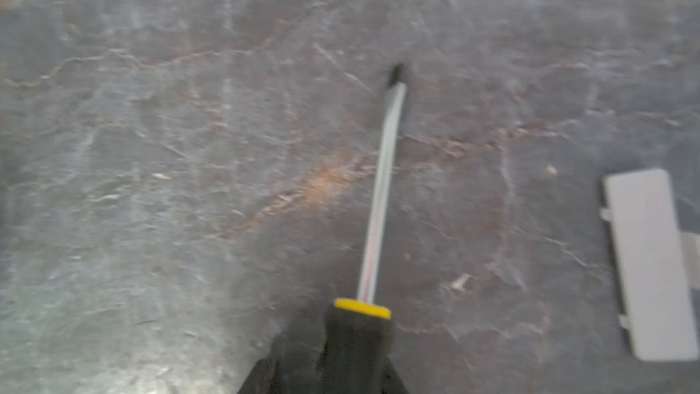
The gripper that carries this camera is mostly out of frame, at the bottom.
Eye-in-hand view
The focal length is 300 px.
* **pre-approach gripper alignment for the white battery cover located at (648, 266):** 10.7 centimetres to the right; 2.7 centimetres up
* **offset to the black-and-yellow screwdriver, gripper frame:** 1.9 centimetres to the right; 4.6 centimetres up; 3.0 centimetres forward
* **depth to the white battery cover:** 10.0 centimetres
